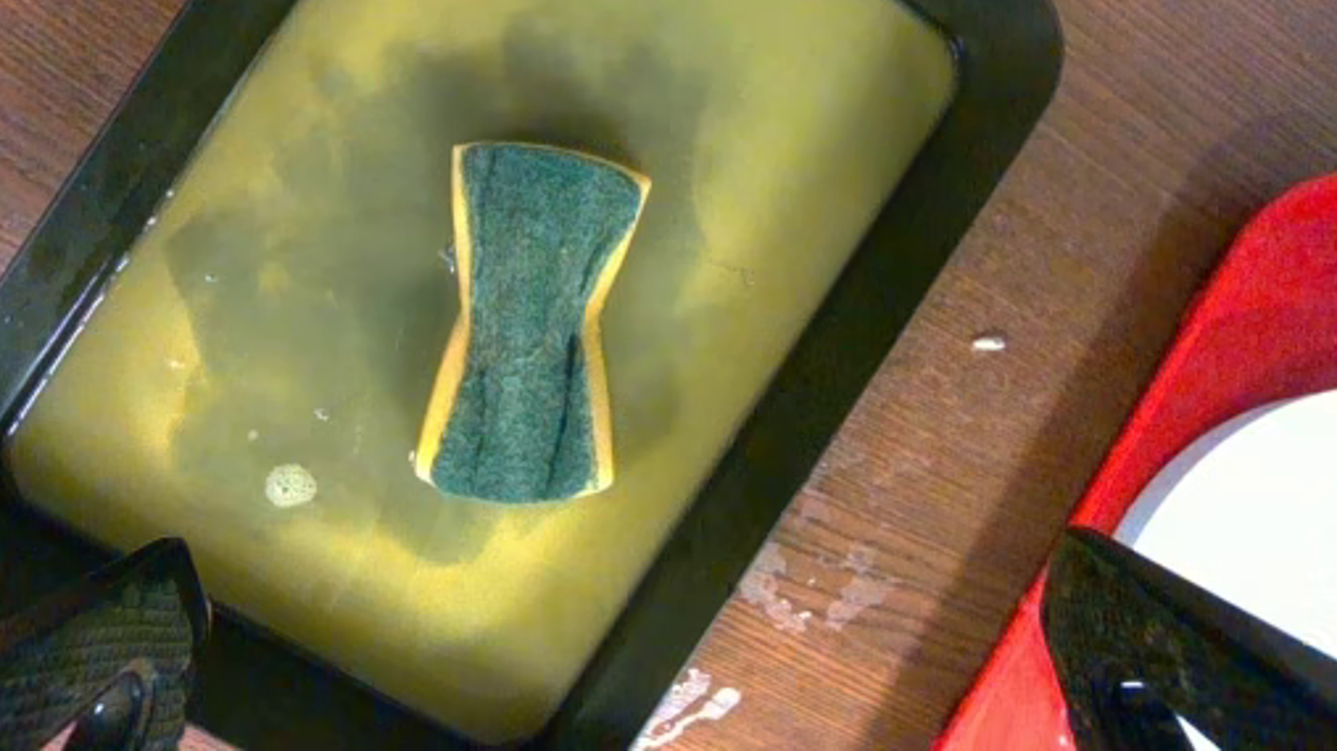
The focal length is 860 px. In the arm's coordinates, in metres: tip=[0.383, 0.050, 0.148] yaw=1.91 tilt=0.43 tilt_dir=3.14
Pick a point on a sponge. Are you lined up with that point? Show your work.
Sponge: at (512, 449)
Going straight down, the gripper lands at: (549, 386)
Gap right in the picture ≈ -0.010 m
Gap up in the picture ≈ -0.016 m
Picture right, in the arm's axes = (cos(yaw), sin(yaw)) = (cos(1.91), sin(1.91)) = (-0.333, 0.943)
Picture up, in the arm's axes = (-sin(yaw), cos(yaw)) = (-0.943, -0.333)
Move = gap right × picture right + gap up × picture up = -0.010 × (-0.333, 0.943) + (-0.016) × (-0.943, -0.333) = (0.018, -0.004) m
New position = tip + move = (0.383, 0.050) + (0.018, -0.004) = (0.401, 0.046) m
Length of the move = √(0.018² + (-0.004)²) = 0.018 m
Lined up (within 0.02 m)? 0.018 < 0.02, so yes
